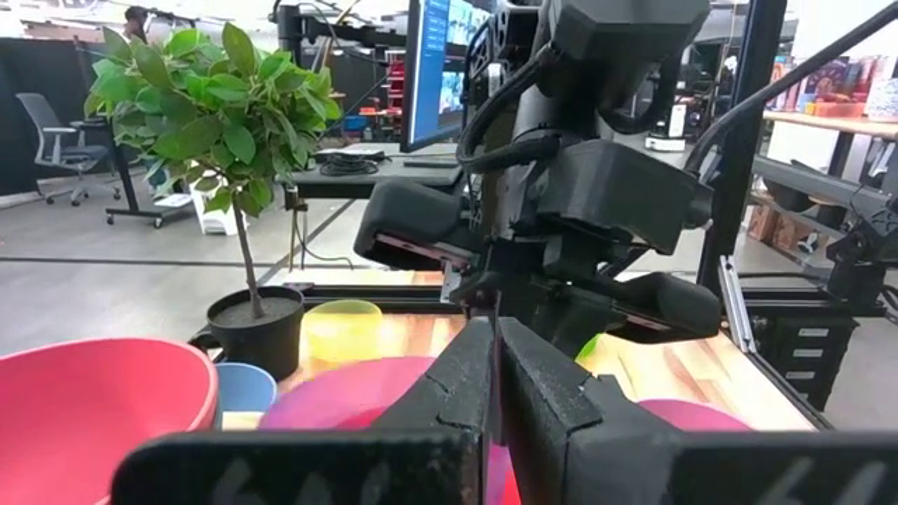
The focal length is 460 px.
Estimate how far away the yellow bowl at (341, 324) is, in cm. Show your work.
True span ≈ 10.6 cm
Edges: (307, 340), (379, 324)
Apparent span = √((379 - 307)² + (340 - 324)²) = 74 px
Distance from the camera = focal length · true span / apparent span = 460 · 10.6 / 74 = 65.9 cm
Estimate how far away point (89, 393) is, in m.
0.259
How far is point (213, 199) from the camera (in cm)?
48.9
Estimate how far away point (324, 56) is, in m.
1.136
